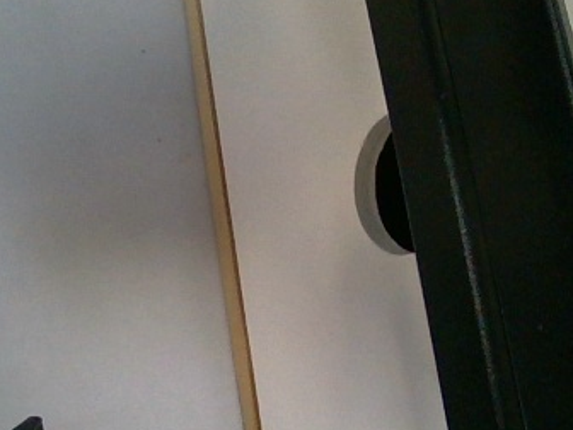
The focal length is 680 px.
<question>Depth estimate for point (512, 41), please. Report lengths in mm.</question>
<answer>approximately 147 mm</answer>
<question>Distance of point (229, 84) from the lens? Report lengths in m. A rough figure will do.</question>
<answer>approximately 0.28 m</answer>
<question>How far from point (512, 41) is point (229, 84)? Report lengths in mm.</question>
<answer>approximately 149 mm</answer>
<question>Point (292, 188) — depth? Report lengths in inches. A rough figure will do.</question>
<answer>approximately 9 in</answer>
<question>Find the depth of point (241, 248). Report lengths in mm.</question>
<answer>approximately 269 mm</answer>
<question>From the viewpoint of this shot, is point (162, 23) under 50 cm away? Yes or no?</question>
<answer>yes</answer>
